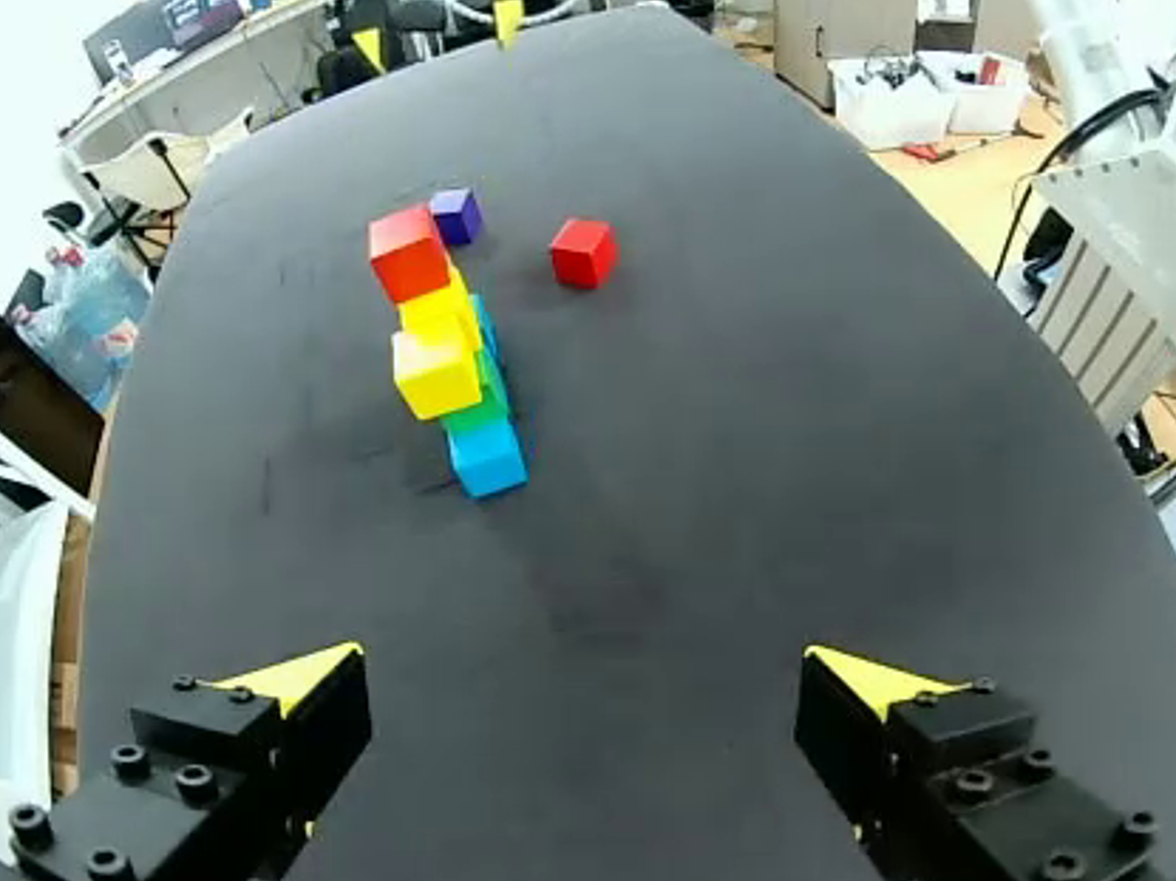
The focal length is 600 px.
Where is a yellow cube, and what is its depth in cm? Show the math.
Location: (434, 369)
Opposite edges: (395, 381), (474, 358)
Apparent span = sqrt((474 - 395)^2 + (381 - 358)^2) = 82 px
Actual span ≈ 3.5 cm
Depth = focal length * actual span / apparent span = 600 * 3.5 / 82 = 25.6 cm
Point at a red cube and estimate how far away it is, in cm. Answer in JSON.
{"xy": [412, 262], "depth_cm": 25.0}
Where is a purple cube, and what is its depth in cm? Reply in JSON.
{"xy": [454, 211], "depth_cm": 40.4}
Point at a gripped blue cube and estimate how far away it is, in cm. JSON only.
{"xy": [485, 454], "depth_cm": 28.6}
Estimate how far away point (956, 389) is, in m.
0.295
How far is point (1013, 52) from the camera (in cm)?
157.8
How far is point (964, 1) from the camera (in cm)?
144.7
